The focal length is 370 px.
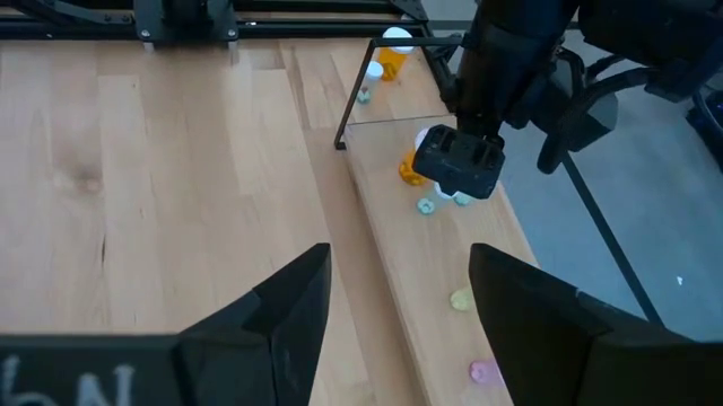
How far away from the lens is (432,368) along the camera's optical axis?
37.0 cm

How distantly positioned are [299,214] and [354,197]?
75mm

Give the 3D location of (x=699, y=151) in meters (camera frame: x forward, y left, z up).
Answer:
(2.227, -2.090, 0.279)

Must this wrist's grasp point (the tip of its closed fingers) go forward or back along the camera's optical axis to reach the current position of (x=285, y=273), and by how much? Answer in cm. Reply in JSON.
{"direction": "back", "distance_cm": 2.5}

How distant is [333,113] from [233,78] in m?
0.146

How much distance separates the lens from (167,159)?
432 millimetres

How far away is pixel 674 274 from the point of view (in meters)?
1.763

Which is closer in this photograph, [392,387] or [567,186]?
[392,387]

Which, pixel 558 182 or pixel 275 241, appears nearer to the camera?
pixel 275 241

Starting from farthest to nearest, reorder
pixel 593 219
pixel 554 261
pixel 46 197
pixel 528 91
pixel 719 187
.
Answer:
1. pixel 719 187
2. pixel 593 219
3. pixel 554 261
4. pixel 46 197
5. pixel 528 91

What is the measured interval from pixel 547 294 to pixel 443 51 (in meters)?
0.604

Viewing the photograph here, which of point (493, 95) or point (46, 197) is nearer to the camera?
point (493, 95)

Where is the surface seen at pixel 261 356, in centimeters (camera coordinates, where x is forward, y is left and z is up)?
(5.7, 1.6, -2.5)

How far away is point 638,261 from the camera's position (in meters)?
1.730

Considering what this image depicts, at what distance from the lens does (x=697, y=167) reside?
215.7cm

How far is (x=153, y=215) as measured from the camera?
40.2 centimetres

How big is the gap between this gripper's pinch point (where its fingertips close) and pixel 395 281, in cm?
30.1

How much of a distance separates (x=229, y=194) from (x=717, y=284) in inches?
95.72

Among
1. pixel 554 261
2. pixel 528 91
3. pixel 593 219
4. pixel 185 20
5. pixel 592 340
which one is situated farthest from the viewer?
pixel 593 219

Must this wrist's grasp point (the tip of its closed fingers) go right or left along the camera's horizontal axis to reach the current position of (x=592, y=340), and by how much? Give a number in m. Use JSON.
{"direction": "right", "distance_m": 0.027}

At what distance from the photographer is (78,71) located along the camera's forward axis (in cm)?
44.6

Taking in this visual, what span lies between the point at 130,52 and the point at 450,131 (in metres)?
0.453

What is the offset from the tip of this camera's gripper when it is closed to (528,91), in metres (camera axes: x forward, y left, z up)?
(0.141, -0.104, 0.091)

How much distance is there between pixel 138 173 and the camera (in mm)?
417

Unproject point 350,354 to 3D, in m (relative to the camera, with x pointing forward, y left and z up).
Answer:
(0.398, 0.012, -0.173)

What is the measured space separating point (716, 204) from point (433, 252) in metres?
2.546

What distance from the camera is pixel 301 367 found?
8.3cm
